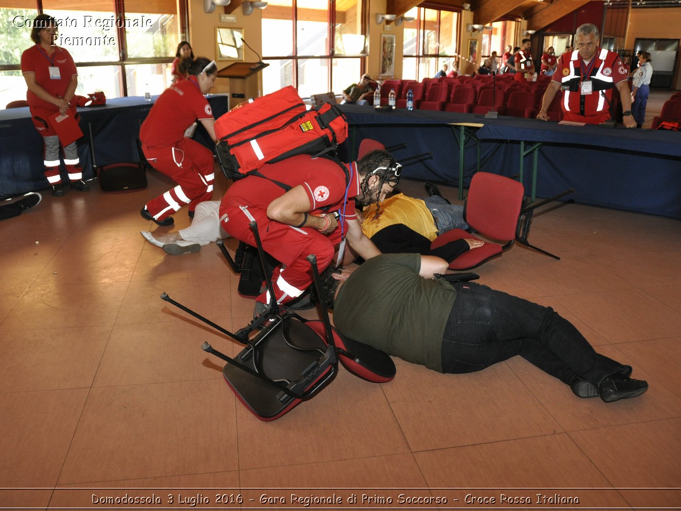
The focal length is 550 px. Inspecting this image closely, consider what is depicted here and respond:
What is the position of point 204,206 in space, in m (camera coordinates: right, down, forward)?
(-1.05, -0.38, 4.29)

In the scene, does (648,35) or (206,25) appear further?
(648,35)

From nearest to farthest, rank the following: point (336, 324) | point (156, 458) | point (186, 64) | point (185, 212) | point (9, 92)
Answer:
point (156, 458) < point (336, 324) < point (186, 64) < point (185, 212) < point (9, 92)

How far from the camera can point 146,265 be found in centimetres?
402

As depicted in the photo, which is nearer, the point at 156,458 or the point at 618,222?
the point at 156,458

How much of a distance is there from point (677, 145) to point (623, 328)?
185 cm

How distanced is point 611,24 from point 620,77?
1691 cm

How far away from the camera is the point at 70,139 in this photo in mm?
5754

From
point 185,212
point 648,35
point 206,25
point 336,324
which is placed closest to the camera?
point 336,324

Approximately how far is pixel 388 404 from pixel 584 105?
416cm

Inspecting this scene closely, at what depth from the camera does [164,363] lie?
2754 mm

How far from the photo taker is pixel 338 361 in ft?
8.29

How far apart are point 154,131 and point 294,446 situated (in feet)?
10.3

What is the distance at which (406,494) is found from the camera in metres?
1.93

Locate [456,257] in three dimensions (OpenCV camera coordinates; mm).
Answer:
(754, 16, 3620)

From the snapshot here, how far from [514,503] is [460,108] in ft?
24.8

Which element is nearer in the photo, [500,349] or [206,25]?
[500,349]

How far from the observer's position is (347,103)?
27.7 ft

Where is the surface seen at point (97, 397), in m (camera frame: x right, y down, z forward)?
(-1.09, 0.64, 2.49)

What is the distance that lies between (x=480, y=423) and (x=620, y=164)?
144 inches

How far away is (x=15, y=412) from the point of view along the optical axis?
237 cm

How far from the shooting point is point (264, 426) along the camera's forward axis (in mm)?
2300

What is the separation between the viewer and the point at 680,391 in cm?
250
